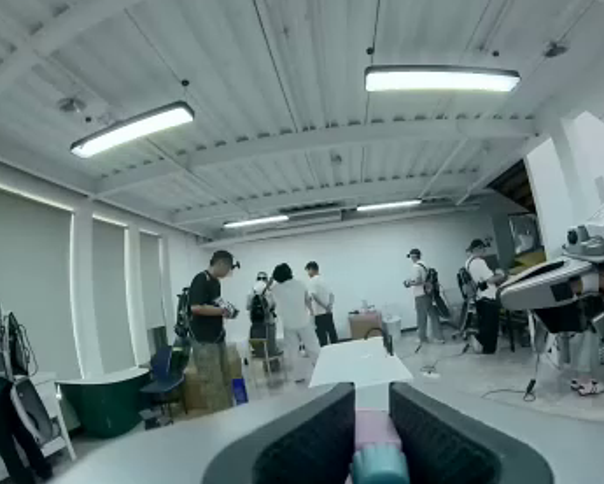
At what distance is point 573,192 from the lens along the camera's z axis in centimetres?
193.1

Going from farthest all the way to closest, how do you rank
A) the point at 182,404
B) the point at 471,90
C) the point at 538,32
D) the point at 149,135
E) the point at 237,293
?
the point at 237,293
the point at 182,404
the point at 149,135
the point at 471,90
the point at 538,32

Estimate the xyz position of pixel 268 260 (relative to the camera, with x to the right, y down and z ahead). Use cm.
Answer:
(-68.9, 37.5, 558.5)

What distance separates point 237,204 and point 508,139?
4.65 metres

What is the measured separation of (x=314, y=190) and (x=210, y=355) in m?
3.20

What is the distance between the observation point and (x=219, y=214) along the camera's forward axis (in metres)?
5.02

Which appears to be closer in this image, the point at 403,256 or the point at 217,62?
the point at 217,62

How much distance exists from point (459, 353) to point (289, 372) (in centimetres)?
282.1

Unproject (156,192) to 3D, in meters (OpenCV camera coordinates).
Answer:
(-2.332, -0.784, 4.193)

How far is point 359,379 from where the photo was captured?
1.84 m

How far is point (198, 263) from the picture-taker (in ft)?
19.61

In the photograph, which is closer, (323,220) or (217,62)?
(217,62)

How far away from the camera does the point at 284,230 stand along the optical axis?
17.818 feet

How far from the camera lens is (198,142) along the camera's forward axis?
2.98m

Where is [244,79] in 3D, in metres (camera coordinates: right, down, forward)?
(-0.532, -1.329, 2.083)

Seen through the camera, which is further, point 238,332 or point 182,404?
point 238,332

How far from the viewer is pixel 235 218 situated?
17.591 ft

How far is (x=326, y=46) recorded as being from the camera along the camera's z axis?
5.773ft

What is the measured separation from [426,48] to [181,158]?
2841 mm

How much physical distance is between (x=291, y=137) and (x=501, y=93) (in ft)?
7.79

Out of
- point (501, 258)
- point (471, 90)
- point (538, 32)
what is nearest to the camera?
point (538, 32)

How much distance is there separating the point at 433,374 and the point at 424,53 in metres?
3.56

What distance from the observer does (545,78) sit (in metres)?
1.72
